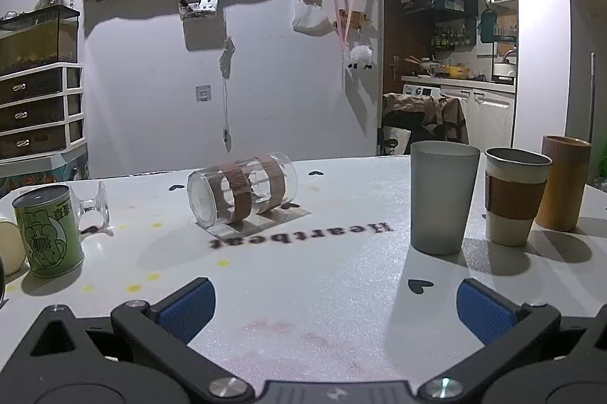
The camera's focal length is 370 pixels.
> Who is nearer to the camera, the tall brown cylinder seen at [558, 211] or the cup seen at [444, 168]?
The cup, I think.
